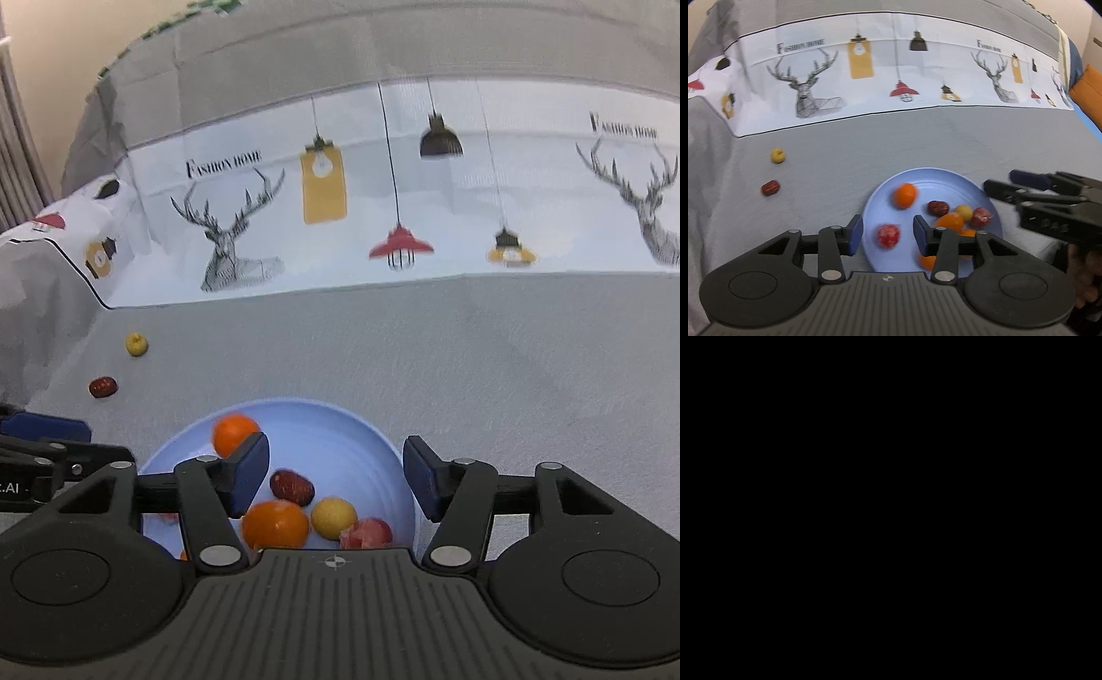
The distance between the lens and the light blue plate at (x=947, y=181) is 299 millimetres.
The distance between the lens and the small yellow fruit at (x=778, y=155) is 301 millimetres.
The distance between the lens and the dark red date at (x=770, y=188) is 261 millimetres.
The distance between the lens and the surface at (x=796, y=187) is 286 millimetres.
